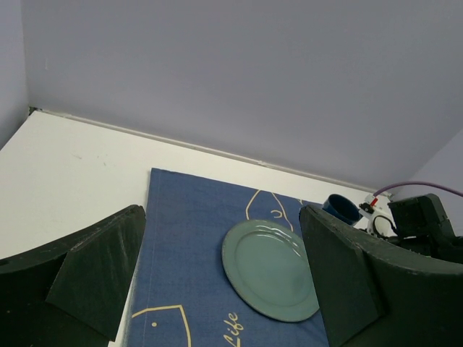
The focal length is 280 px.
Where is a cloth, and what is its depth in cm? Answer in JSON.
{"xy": [187, 305], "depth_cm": 43.6}
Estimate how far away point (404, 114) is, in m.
0.814
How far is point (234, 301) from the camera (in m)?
0.471
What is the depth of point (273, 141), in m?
0.820
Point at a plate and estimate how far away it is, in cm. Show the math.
Location: (264, 256)
Endpoints: (255, 220), (279, 320)
Span in the image = sqrt((279 - 255)**2 + (320 - 220)**2) = 103 px
Real span ~ 20.8 cm
Depth = focal length * real span / span in the image = 280 * 20.8 / 103 = 56.5 cm
